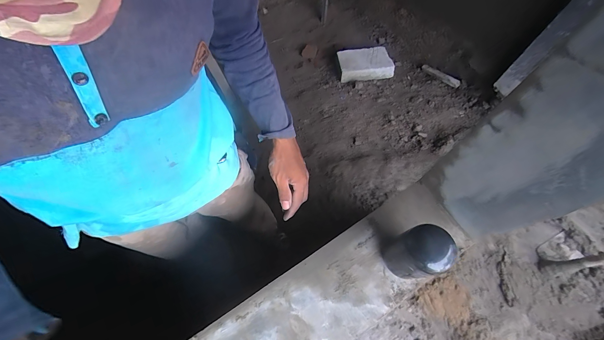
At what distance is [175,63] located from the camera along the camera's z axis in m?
0.255

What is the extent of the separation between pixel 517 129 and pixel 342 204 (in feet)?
3.465

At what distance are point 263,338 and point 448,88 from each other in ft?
5.320

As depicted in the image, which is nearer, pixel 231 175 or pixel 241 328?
pixel 241 328

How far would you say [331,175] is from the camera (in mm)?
1399

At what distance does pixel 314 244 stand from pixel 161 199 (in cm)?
101.5

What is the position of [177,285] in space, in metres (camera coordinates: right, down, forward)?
(-0.365, 0.335, 0.807)

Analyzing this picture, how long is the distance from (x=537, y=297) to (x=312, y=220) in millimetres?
1046

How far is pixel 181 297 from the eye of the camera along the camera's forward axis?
0.789 meters

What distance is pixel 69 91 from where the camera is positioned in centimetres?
20.4

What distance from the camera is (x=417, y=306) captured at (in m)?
1.243

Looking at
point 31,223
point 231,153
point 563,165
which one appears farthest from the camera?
point 31,223

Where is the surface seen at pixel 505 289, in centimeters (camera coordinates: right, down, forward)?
(89.6, 52.5, 121.7)

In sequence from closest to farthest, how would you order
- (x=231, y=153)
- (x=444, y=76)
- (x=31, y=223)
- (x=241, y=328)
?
(x=241, y=328)
(x=231, y=153)
(x=31, y=223)
(x=444, y=76)

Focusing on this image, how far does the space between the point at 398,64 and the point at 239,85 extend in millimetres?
1580

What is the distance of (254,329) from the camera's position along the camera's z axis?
427mm

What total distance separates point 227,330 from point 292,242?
0.928 meters

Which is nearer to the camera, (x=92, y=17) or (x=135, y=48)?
(x=92, y=17)

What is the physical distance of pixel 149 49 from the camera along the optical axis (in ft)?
0.741

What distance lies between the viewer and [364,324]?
1.414 feet

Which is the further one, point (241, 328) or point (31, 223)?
point (31, 223)

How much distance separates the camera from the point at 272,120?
50.6 centimetres

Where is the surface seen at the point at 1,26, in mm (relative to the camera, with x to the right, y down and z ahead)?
(-164, -78, 150)
